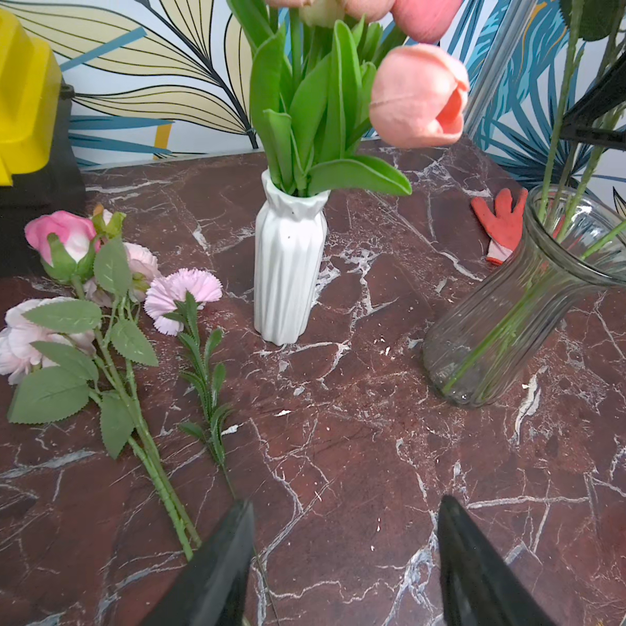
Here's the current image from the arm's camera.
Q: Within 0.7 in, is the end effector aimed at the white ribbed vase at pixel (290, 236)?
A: no
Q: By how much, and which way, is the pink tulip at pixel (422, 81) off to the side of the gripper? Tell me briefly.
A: I'd say 1.2 in right.
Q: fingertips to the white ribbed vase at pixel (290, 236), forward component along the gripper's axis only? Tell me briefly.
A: That'd be 8.3 in.
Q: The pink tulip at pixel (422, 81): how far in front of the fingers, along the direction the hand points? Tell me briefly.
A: Still 3.6 in.
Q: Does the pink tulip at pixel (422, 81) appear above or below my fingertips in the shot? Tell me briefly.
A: In the shot, the pink tulip at pixel (422, 81) is above the fingertips.
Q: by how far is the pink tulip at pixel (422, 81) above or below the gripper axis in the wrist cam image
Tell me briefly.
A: It's 4.0 in up.
